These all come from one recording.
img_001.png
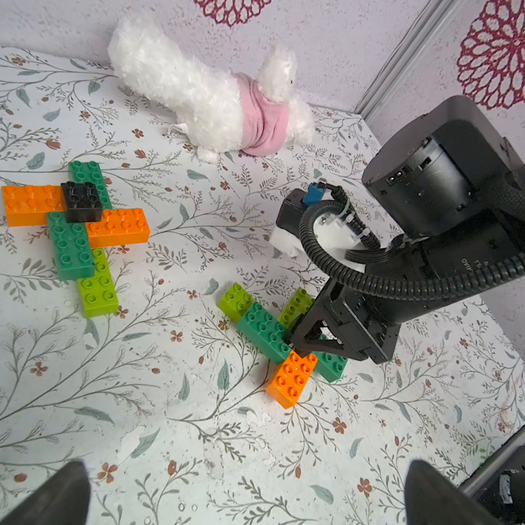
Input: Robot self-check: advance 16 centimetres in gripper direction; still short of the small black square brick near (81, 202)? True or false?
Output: true
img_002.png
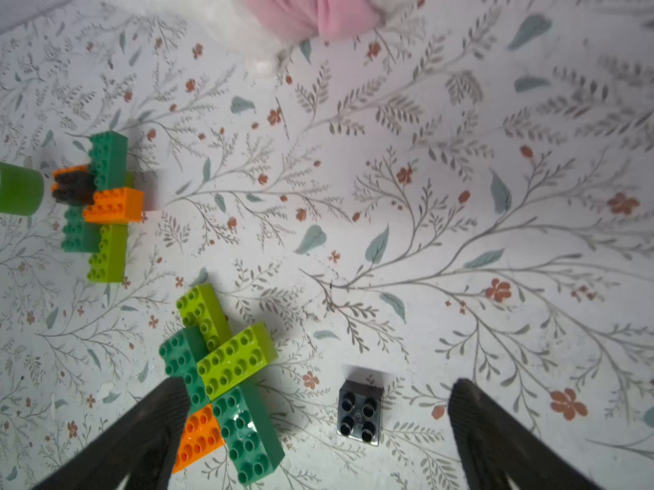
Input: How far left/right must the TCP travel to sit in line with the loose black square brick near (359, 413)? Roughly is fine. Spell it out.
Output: right by three centimetres
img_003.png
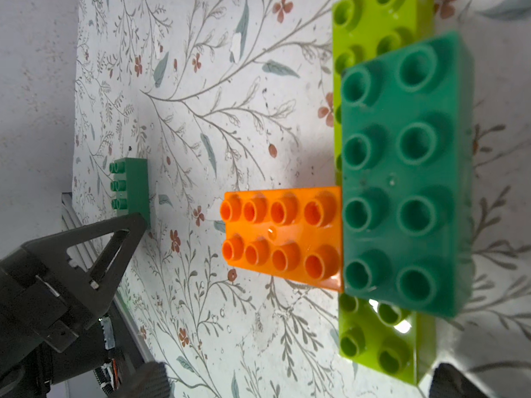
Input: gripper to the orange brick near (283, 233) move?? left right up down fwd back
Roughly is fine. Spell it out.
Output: left by one centimetre / up by three centimetres / forward by three centimetres
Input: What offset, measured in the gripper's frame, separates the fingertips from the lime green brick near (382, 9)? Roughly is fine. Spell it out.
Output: right by three centimetres / up by ten centimetres / forward by five centimetres
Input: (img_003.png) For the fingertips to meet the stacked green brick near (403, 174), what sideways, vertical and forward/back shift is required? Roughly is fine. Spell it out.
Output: right by three centimetres / up by six centimetres / forward by one centimetre
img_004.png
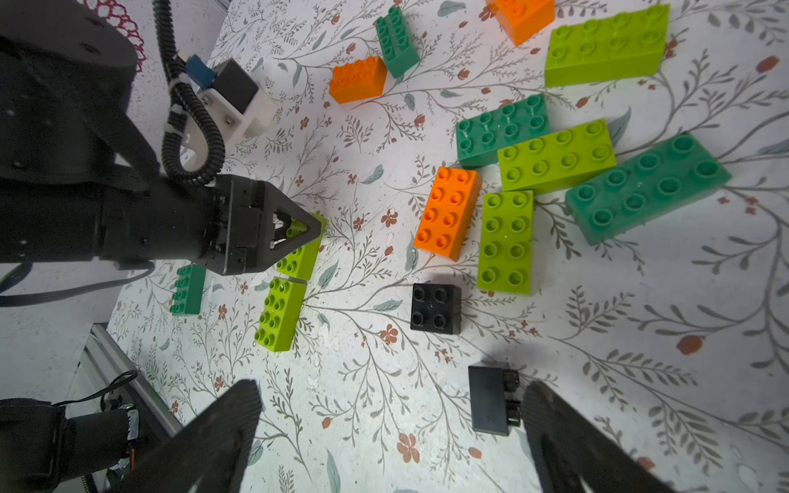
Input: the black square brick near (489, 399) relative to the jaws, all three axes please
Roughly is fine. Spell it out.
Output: right by five centimetres / down by five centimetres / forward by four centimetres
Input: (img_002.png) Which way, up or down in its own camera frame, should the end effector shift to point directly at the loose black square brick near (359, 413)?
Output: down
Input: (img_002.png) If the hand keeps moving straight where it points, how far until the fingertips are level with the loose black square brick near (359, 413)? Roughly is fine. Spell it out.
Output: seven centimetres
